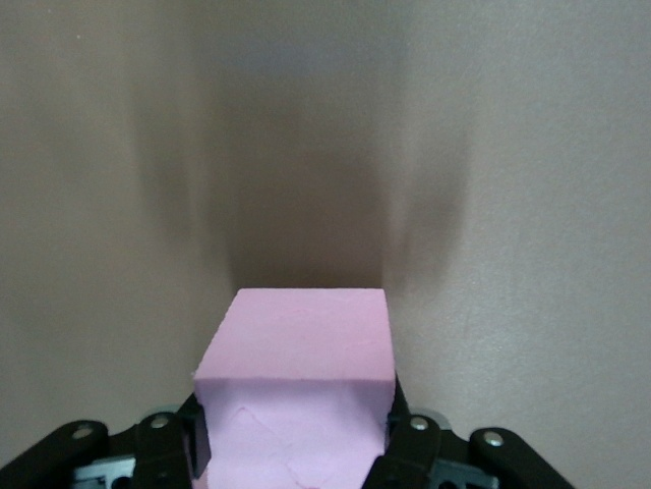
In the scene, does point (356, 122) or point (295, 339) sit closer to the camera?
point (295, 339)

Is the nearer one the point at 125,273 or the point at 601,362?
the point at 601,362

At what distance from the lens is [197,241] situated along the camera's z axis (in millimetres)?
191

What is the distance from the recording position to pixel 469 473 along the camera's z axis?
0.10m

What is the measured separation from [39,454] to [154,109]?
0.460 ft

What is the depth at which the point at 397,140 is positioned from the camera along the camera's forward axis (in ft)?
0.53

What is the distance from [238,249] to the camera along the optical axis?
0.616 feet

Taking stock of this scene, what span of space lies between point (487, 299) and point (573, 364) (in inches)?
1.84

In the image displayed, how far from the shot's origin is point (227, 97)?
17.0cm

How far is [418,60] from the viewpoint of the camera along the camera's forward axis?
0.495ft

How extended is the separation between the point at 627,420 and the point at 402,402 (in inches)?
4.58

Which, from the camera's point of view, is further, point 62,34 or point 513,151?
point 62,34

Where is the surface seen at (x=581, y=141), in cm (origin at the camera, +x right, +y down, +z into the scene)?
(9.5, -4.0, 14.7)

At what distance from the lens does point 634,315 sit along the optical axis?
15.9 centimetres

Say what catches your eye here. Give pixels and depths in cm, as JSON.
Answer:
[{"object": "pink block", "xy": [296, 382], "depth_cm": 11.7}]

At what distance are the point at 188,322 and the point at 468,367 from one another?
140 mm

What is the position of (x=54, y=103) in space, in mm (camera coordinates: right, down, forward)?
(-131, -70, 187)

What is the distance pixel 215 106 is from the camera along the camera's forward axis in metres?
0.17
